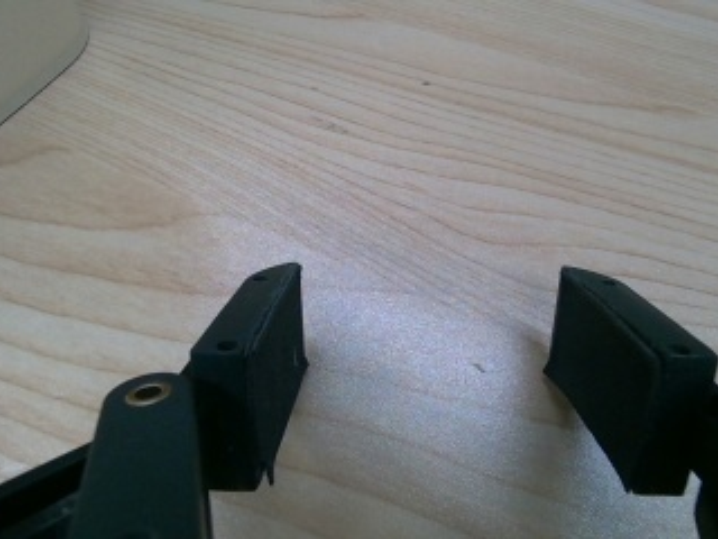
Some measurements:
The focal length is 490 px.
Give me the depth of the point at (696,373). Give it in m.
=> Approximately 0.061 metres.
The point at (1,147) — depth, in m?
=> Approximately 0.148 metres.
depth from camera for the point at (663,97)
Give it in m.
=> Approximately 0.148 metres.
Distance of the point at (54,409) from the lens, in m?
=> Approximately 0.106 metres.
Which one is less deep in the scene, the point at (705,270) or the point at (452,515)?
=> The point at (452,515).
Compute the depth of the point at (505,93) in camera coordinates. Give it in m.
=> Approximately 0.152 metres.
how far is it the point at (54,409) to the point at (696,373)
Give it in m.
=> Approximately 0.119 metres.
